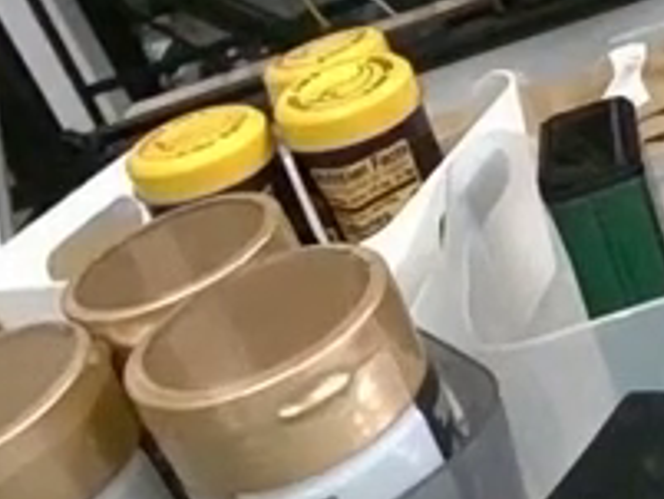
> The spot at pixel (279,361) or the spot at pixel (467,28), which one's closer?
spot at pixel (279,361)
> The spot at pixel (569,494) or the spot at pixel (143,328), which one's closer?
spot at pixel (569,494)
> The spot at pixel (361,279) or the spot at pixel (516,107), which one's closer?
spot at pixel (361,279)
